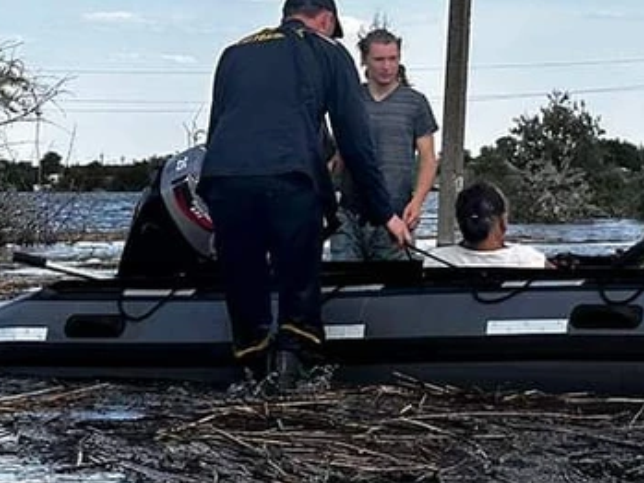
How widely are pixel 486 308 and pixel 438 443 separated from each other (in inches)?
70.0

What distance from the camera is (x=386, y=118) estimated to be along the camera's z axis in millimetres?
10294

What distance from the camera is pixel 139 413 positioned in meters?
8.97

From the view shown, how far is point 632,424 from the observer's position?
8.20 metres

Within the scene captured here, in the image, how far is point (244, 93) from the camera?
9.08 m

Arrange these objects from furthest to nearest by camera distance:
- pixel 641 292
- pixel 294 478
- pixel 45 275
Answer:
pixel 45 275 → pixel 641 292 → pixel 294 478

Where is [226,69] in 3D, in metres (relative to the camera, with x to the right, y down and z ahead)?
(-0.43, -0.77, 9.17)

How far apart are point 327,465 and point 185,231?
3850 mm

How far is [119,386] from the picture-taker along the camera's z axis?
1012cm

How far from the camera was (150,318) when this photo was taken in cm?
1017

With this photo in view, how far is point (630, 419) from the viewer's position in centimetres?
847

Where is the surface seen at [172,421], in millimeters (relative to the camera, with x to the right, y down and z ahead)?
(-617, 746, 8472)

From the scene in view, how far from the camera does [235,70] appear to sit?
9.12 metres

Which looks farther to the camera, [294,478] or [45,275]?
[45,275]

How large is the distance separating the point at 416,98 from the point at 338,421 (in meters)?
2.83

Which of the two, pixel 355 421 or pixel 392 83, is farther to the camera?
pixel 392 83

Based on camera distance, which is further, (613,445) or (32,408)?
(32,408)

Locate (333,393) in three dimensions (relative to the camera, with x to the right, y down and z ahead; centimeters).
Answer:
(5, 67, 887)

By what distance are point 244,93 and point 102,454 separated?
206cm

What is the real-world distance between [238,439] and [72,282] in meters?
3.34

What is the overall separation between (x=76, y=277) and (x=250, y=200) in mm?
2094

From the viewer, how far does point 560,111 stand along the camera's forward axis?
5571 cm

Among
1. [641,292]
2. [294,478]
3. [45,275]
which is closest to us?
[294,478]
